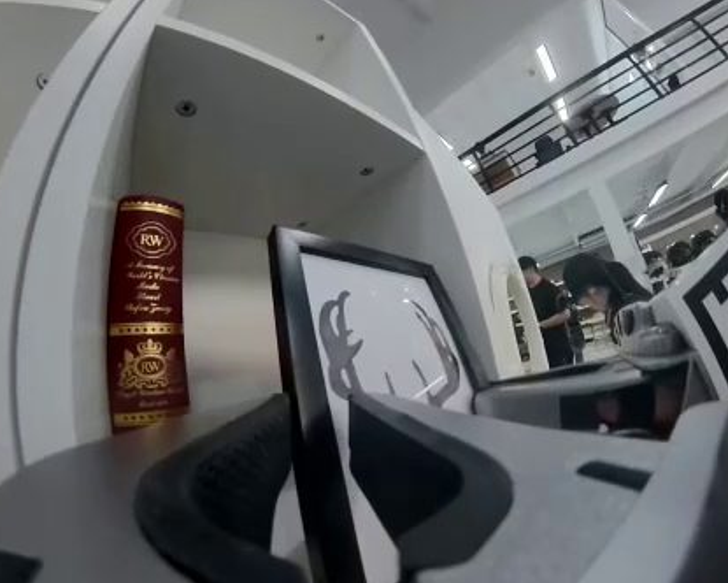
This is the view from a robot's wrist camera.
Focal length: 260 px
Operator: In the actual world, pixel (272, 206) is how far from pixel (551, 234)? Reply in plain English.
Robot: Looks like 460.3 cm.
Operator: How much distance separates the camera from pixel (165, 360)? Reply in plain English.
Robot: Looks like 12.2 cm.
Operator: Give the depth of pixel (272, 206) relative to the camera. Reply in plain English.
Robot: It's roughly 28.7 cm from the lens.
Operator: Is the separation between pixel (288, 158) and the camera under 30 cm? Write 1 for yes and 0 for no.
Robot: 1
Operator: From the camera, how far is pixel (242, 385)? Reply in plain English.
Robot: Looks like 29.0 cm.
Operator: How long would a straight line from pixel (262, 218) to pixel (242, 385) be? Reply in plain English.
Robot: My estimate is 20.9 cm.
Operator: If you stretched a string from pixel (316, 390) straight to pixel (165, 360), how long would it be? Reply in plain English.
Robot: About 8.9 cm apart.
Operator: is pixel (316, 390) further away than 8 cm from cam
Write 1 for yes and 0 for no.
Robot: 1
